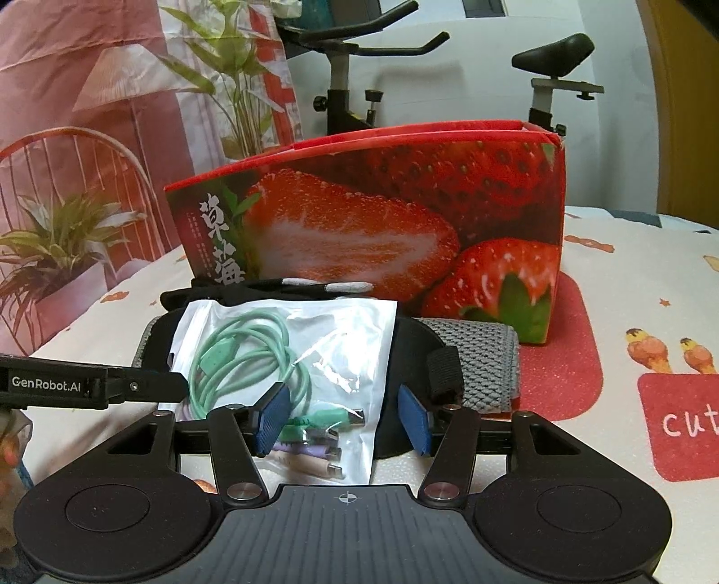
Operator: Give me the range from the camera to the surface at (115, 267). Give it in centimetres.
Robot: 46.4 centimetres
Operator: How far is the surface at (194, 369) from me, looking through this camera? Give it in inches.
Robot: 7.6 inches
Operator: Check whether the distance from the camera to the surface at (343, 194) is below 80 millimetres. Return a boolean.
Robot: False
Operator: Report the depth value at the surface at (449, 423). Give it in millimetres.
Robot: 100 millimetres
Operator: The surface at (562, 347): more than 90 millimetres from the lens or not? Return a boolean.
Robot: True
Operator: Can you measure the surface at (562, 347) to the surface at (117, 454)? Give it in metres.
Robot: 0.224 metres
